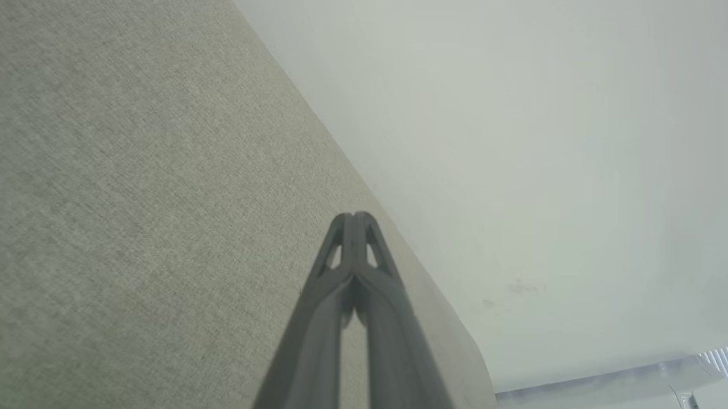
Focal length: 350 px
Measured from the camera, the farther of the point at [586, 114] and the point at [521, 368] is the point at [521, 368].
Measured from the camera, the farther of the point at [320, 216] and the white wall near [551, 132] is the white wall near [551, 132].
Measured from the camera, the farther of the point at [612, 76] and the point at [522, 192] is the point at [522, 192].
The depth at the point at [169, 97] is 213 mm.
Measured from the camera, the point at [202, 157] is 218 mm away.
The segment joining the point at [522, 192] and the white wall near [551, 132] has a length of 139 mm.
The point at [320, 216] lies at a distance from the point at [586, 114] of about 561 mm.
